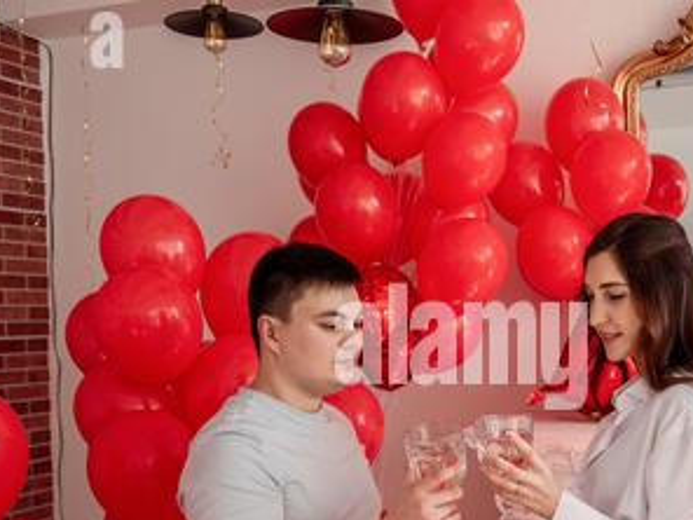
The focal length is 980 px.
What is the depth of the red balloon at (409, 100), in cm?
255.7
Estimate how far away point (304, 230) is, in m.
2.885
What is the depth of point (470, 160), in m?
2.455
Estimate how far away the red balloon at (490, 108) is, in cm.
266.2
